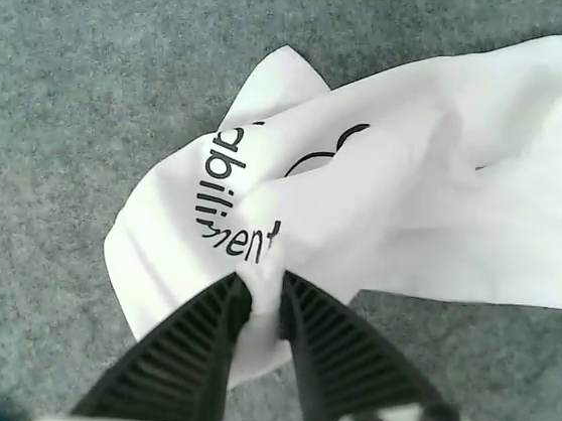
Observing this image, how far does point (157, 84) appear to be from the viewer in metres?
0.234

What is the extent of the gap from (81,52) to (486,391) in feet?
0.880

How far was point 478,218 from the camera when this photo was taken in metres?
0.211

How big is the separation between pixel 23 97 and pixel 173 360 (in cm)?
20.1

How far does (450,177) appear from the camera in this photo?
0.209 m

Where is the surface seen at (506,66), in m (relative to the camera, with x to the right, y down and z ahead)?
(0.106, -0.068, 0.214)

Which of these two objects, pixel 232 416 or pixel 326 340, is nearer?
pixel 326 340

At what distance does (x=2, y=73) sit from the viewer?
0.237m

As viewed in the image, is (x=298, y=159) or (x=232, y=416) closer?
(x=298, y=159)

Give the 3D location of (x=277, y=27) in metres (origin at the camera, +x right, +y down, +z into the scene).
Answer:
(-0.002, -0.092, 0.229)

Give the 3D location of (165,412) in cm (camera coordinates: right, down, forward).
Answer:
(-2.0, 3.6, 8.2)

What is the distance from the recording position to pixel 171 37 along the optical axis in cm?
23.2

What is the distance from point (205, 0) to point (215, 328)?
0.604 feet

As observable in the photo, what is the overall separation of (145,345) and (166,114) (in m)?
0.160

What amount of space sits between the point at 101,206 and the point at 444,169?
0.171m

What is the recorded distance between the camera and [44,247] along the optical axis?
0.239 m

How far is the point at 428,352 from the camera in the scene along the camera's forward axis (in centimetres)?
23.0

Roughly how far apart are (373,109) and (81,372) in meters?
0.198

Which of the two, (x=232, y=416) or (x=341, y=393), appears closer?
(x=341, y=393)

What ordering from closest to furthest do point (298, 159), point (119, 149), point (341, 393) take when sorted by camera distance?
point (341, 393) < point (298, 159) < point (119, 149)

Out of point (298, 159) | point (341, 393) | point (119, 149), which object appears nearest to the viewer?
point (341, 393)

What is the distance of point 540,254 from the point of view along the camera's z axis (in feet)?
0.707

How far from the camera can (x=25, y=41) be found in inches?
9.28
